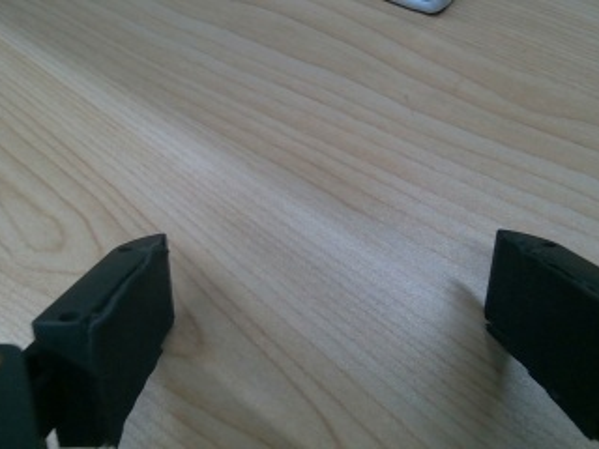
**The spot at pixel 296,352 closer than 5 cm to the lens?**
No

